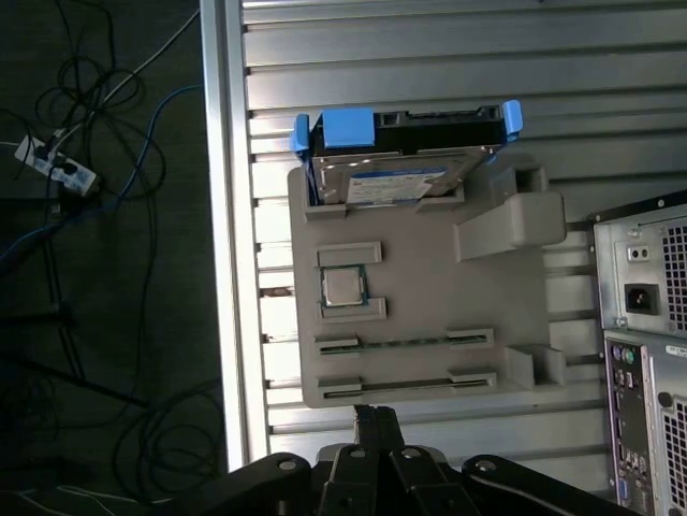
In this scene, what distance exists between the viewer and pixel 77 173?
3.835 ft

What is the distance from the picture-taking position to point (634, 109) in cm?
38.4

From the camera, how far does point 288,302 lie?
372 millimetres

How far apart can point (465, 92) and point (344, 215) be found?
0.527ft

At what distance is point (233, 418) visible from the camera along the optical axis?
0.365 metres

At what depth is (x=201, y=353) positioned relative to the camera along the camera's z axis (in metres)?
1.192

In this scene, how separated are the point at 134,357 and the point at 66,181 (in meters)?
0.523

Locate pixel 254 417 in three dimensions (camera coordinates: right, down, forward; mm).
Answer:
(-77, 134, 368)

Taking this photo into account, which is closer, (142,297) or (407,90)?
(407,90)

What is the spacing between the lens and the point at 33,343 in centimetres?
116.6

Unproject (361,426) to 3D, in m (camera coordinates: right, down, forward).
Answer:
(0.006, 0.052, 0.135)

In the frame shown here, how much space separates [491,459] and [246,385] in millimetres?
295

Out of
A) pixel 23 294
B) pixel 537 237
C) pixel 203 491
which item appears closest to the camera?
pixel 203 491

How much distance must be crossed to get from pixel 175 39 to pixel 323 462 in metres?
1.388

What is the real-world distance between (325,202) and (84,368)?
45.54 inches

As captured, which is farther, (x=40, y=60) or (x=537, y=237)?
(x=40, y=60)

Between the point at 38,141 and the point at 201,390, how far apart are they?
2.720 feet

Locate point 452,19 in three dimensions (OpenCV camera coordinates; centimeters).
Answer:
(9.9, -22.2, 38.4)

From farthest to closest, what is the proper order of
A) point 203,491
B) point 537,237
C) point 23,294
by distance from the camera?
point 23,294, point 537,237, point 203,491

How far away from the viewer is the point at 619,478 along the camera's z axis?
355 millimetres

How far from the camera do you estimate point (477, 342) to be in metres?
0.344

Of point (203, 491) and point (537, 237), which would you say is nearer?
point (203, 491)

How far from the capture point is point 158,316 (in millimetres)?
1190
